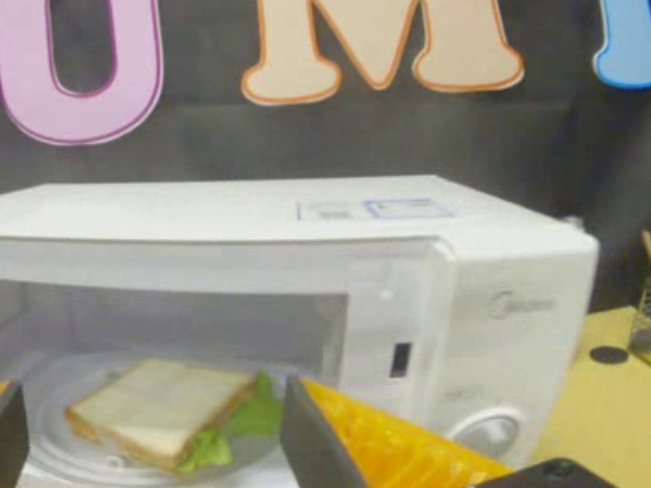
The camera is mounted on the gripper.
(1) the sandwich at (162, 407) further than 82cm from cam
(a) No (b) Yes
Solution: a
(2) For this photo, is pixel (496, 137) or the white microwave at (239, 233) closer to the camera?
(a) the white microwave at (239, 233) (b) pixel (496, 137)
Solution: a
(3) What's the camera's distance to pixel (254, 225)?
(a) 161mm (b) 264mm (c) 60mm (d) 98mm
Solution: b
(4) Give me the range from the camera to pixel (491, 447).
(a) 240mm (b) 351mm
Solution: a
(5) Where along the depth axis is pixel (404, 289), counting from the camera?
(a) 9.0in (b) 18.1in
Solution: a
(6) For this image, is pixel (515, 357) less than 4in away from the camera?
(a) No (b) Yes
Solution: a
